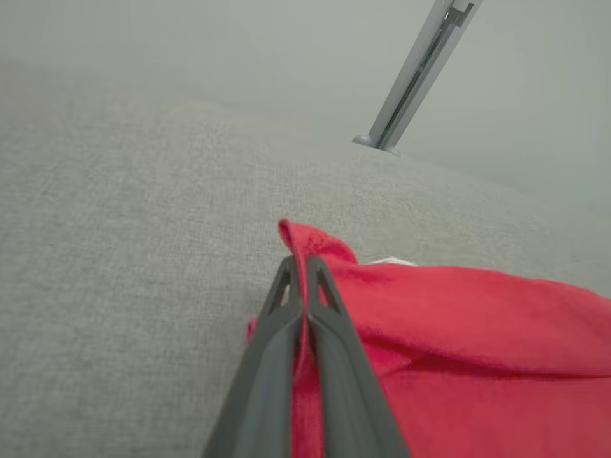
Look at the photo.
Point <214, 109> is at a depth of 11.3 in.
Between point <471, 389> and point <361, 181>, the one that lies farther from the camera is point <361, 181>.
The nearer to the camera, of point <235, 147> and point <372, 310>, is point <372, 310>.
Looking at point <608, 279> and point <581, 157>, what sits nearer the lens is point <608, 279>.
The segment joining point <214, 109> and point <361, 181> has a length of 5.8 in.
